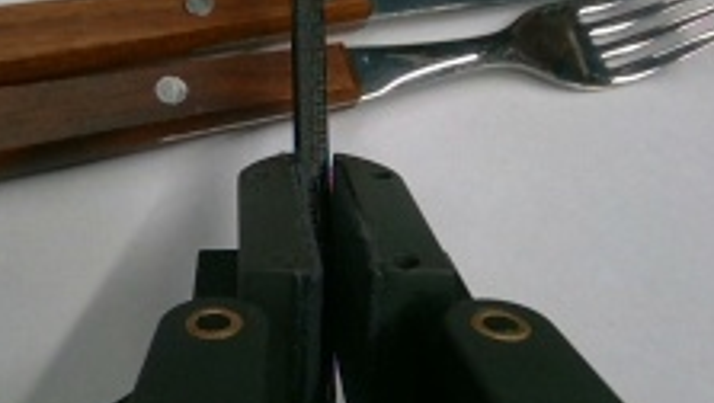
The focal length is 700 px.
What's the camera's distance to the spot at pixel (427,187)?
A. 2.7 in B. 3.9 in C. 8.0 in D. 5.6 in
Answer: D
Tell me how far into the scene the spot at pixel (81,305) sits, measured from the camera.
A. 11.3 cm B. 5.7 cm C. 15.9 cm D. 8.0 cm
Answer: A
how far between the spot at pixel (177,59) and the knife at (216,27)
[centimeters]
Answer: 1.0 cm
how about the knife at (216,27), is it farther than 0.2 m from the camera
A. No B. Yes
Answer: A
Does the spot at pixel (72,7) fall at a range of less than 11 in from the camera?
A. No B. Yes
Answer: B
